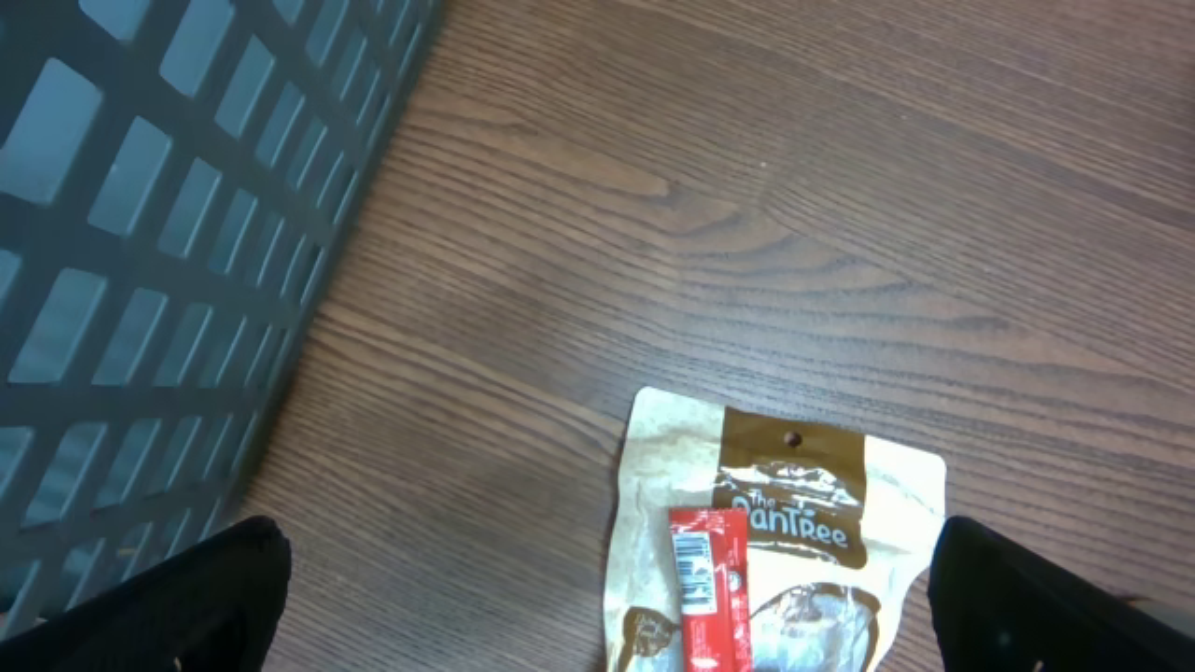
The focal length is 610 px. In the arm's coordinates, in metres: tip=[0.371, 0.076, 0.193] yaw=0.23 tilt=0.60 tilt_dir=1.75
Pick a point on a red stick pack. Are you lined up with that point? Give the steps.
Red stick pack: at (706, 529)
Spot straight below the gripper: (581, 468)
Offset right in the image: about 0.054 m
Offset up in the image: about -0.024 m
Image right, in the arm's axes = (cos(yaw), sin(yaw)) = (cos(0.23), sin(0.23)) = (0.974, 0.228)
Image up, in the arm's axes = (-sin(yaw), cos(yaw)) = (-0.228, 0.974)
Move = offset right * image right + offset up * image up = 0.054 * (0.974, 0.228) + (-0.024) * (-0.228, 0.974) = (0.058, -0.011) m
New position = tip + move = (0.371, 0.076) + (0.058, -0.011) = (0.429, 0.065) m
Length of the move = sqrt(0.058^2 + (-0.011)^2) = 0.059 m
Lined up (within 0.02 m)? 0.059 >= 0.02, so no
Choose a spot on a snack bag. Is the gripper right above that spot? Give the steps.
Snack bag: at (841, 493)
Spot straight below the gripper: (581, 468)
Offset right in the image: about 0.119 m
Offset up in the image: about -0.009 m
Image right, in the arm's axes = (cos(yaw), sin(yaw)) = (cos(0.23), sin(0.23)) = (0.974, 0.228)
Image up, in the arm's axes = (-sin(yaw), cos(yaw)) = (-0.228, 0.974)
Move = offset right * image right + offset up * image up = 0.119 * (0.974, 0.228) + (-0.009) * (-0.228, 0.974) = (0.118, 0.018) m
New position = tip + move = (0.371, 0.076) + (0.118, 0.018) = (0.489, 0.094) m
Length of the move = sqrt(0.118^2 + 0.018^2) = 0.119 m
Lined up (within 0.02 m)? 0.119 >= 0.02, so no
